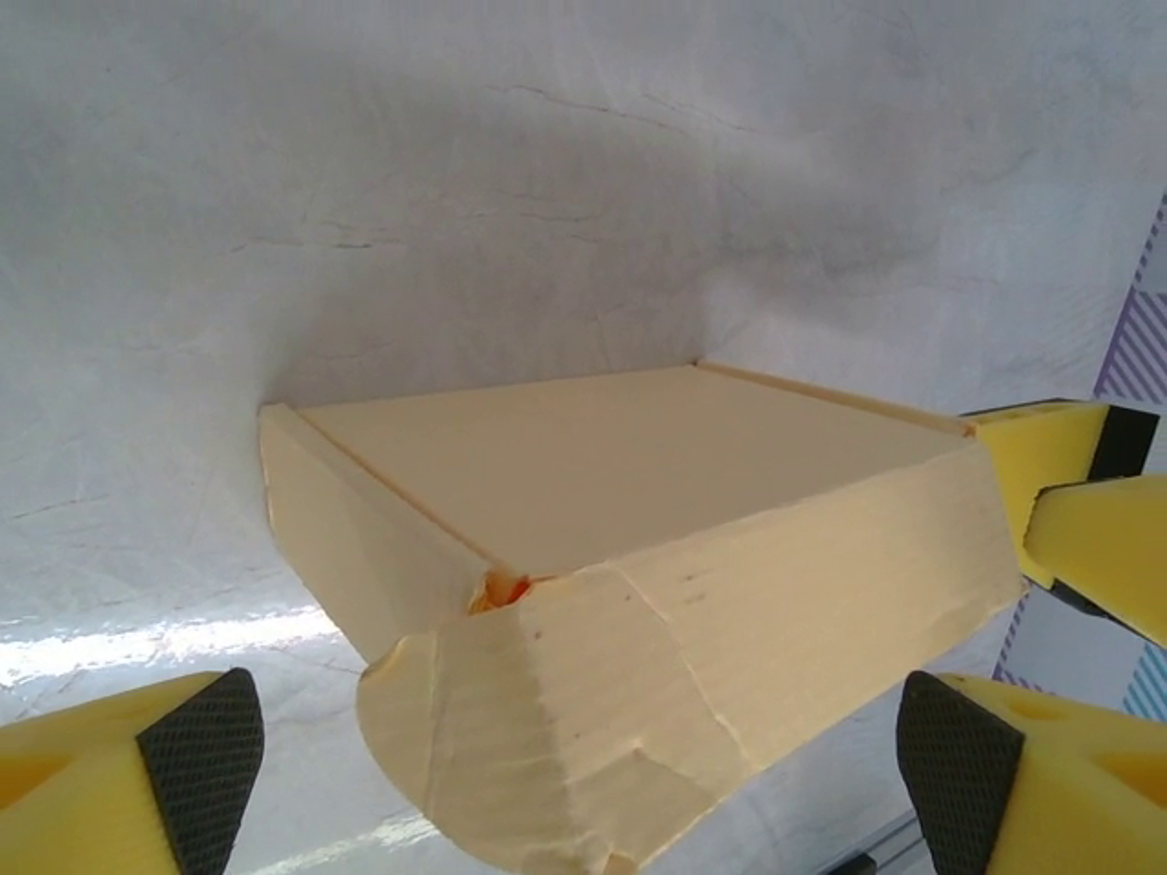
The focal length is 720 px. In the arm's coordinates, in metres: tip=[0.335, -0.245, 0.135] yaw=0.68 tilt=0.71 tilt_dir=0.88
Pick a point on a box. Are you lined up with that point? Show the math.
Box: pixel (639, 529)
Where the gripper would land if it went straight down: (556, 692)
Gap right in the picture ≈ 0.026 m
Gap up in the picture ≈ 0.011 m
Picture right, in the arm's axes = (cos(yaw), sin(yaw)) = (cos(0.68), sin(0.68)) = (0.778, 0.629)
Picture up, in the arm's axes = (-sin(yaw), cos(yaw)) = (-0.629, 0.778)
Move = gap right × picture right + gap up × picture up = 0.026 × (0.778, 0.629) + 0.011 × (-0.629, 0.778) = (0.013, 0.025) m
Goal = tip + move = (0.335, -0.245) + (0.013, 0.025) = (0.348, -0.220) m
Length of the move = √(0.013² + 0.025²) = 0.028 m
Lined up (within 0.02 m)? 0.028 ≥ 0.02, so no
